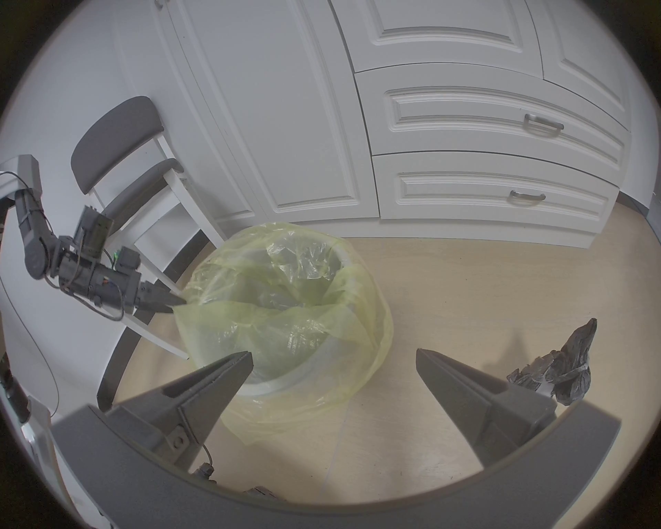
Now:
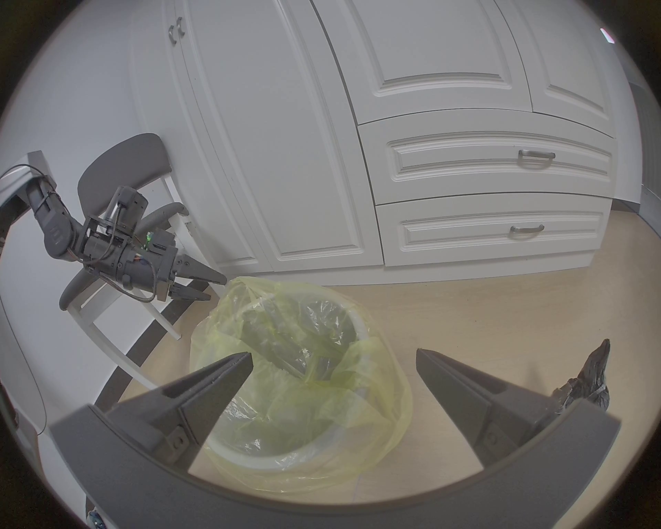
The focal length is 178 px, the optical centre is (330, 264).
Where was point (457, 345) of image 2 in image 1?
[445, 300]
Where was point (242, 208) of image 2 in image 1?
[237, 160]
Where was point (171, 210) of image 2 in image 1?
[166, 167]
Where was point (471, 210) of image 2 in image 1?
[471, 168]
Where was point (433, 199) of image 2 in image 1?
[432, 153]
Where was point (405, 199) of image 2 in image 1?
[403, 151]
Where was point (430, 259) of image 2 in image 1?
[426, 214]
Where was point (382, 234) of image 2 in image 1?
[378, 185]
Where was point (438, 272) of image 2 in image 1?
[433, 228]
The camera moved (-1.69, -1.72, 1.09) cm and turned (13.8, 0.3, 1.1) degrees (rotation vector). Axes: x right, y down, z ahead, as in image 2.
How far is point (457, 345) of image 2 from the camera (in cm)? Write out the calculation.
Same point in image 1: (445, 300)
Lens distortion: too large to triangulate
Depth ≈ 32.6 cm
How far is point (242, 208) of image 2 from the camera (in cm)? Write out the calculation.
Same point in image 1: (237, 160)
Lens distortion: too large to triangulate
Depth ≈ 51.7 cm
